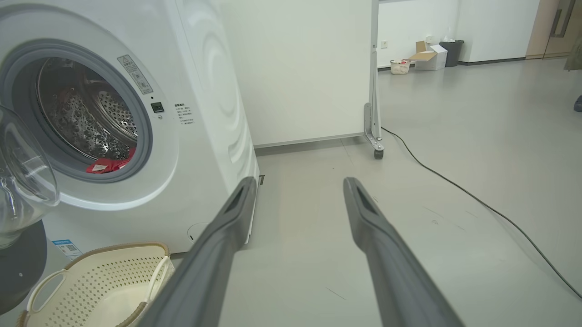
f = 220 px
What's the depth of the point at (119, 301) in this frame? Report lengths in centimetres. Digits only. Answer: 56.6
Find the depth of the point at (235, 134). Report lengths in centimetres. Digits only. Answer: 67.8
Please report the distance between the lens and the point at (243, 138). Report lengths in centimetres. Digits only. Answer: 77.1
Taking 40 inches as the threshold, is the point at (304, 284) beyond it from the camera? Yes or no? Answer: No
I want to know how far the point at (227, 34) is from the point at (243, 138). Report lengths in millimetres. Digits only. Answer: 433
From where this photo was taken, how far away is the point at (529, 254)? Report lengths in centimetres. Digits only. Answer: 51.1
